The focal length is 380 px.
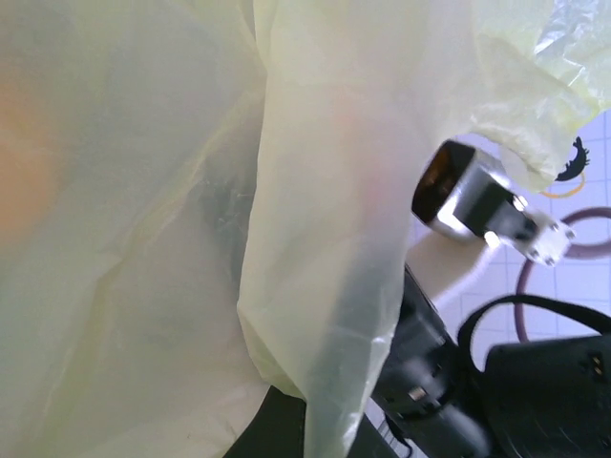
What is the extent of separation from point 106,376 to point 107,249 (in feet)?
0.216

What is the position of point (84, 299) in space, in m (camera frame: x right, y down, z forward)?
(-0.110, 0.034, 0.185)

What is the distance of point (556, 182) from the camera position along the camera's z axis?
691mm

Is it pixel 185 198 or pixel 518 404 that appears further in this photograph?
pixel 185 198

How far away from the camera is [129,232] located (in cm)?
20.2

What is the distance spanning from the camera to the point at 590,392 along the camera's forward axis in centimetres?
14.9

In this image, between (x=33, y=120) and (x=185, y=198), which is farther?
(x=185, y=198)

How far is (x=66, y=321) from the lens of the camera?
7.03 inches

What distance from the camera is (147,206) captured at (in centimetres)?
20.9

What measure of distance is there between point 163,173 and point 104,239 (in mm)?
50

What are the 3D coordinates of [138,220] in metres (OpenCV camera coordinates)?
(-0.091, -0.005, 0.206)

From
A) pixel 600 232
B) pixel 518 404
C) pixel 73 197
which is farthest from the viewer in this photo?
pixel 600 232

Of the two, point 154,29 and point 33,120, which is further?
point 154,29

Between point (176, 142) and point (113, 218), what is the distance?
0.058 metres

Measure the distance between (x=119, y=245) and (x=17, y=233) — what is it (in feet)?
0.146

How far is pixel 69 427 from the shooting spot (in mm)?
183

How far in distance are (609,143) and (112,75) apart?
0.794m

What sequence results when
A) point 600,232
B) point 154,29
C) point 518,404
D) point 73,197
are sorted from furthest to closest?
point 600,232 > point 154,29 > point 73,197 > point 518,404

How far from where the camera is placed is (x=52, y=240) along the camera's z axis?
17.7 cm

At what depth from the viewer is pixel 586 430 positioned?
0.486ft

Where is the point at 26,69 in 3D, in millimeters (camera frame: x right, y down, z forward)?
(-128, -74, 170)

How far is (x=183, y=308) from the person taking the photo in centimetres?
23.3

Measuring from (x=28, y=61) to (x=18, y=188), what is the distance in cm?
5.9
